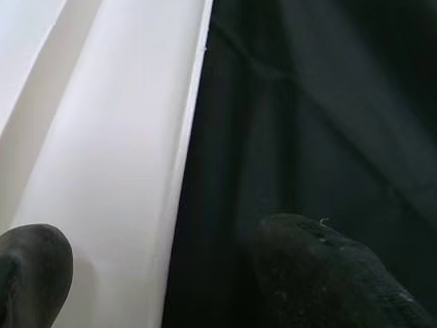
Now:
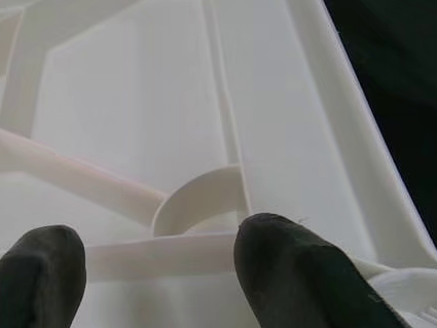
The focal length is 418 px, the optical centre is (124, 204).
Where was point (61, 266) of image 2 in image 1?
on the gripper
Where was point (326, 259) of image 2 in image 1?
on the gripper
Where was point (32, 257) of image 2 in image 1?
on the gripper
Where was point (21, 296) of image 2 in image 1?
on the gripper
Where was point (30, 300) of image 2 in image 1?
on the gripper
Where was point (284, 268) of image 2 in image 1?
on the gripper
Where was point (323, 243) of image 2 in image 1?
on the gripper
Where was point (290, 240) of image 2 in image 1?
on the gripper
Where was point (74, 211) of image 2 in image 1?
out of view
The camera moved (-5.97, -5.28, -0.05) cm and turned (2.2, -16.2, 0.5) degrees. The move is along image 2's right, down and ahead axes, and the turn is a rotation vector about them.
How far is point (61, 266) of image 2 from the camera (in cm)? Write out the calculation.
Match in image 1: it moves with the camera, so can't triangulate
Estimated depth ≈ 8.6 cm
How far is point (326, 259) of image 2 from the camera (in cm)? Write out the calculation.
Match in image 1: it moves with the camera, so can't triangulate
Estimated depth ≈ 7.2 cm
